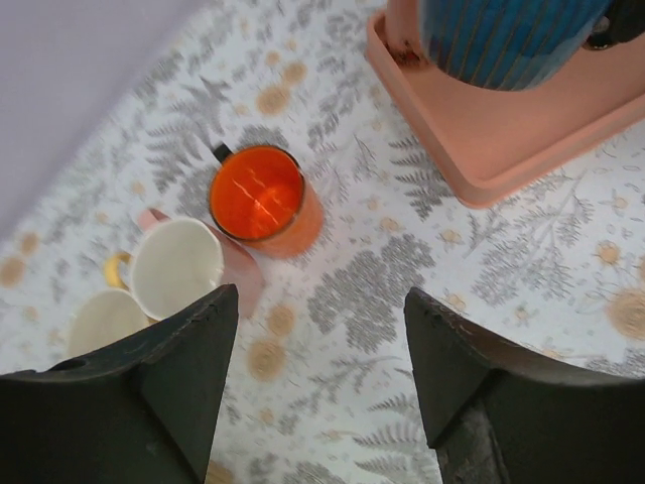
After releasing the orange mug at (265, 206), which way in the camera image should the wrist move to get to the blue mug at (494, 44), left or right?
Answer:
right
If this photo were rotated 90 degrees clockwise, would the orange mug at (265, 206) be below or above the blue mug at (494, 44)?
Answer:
above
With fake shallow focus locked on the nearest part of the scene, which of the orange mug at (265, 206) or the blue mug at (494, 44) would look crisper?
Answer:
the blue mug
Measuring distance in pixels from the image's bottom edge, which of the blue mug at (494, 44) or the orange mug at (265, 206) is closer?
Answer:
the orange mug
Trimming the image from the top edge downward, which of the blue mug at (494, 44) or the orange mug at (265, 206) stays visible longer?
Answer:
the orange mug
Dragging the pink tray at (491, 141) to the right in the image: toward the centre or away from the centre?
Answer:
away from the centre
